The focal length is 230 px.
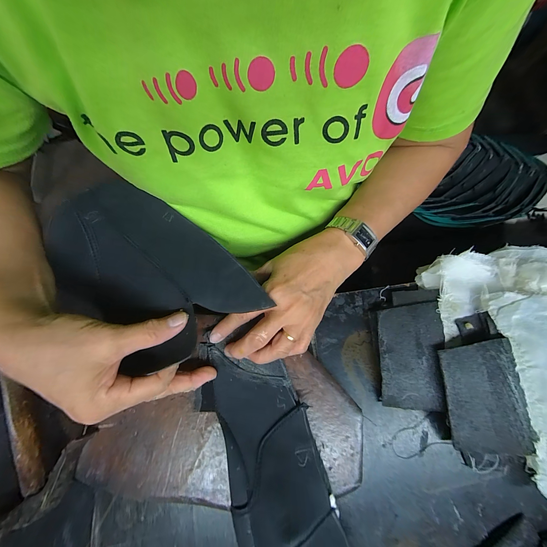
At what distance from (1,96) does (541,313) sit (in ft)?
1.63

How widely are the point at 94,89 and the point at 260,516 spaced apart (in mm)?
323

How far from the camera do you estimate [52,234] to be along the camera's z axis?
22.6cm

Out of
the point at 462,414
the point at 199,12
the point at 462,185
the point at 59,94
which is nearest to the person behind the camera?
the point at 199,12

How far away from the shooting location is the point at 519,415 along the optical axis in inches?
8.35

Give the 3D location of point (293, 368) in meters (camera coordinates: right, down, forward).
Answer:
(0.021, 0.101, 0.246)

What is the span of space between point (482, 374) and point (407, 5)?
0.29m

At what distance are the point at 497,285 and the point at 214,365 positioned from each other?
1.094 ft

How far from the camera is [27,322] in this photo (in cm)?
16.0

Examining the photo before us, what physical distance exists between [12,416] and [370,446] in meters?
0.36

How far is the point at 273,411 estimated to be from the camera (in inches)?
8.81

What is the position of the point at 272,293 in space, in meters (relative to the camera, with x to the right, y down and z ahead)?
(-0.001, 0.019, 0.216)

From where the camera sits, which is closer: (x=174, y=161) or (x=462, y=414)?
(x=174, y=161)

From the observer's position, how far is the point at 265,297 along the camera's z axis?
0.21m

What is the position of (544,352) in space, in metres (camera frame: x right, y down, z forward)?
(0.257, 0.075, 0.220)

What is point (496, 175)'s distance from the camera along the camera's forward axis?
0.46 meters

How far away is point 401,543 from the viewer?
22.3cm

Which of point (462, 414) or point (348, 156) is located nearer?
point (348, 156)

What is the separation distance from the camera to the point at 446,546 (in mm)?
224

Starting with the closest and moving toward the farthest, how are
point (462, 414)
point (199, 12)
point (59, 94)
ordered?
point (199, 12), point (59, 94), point (462, 414)

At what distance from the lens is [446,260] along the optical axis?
269 mm

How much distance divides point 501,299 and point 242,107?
31.0 centimetres
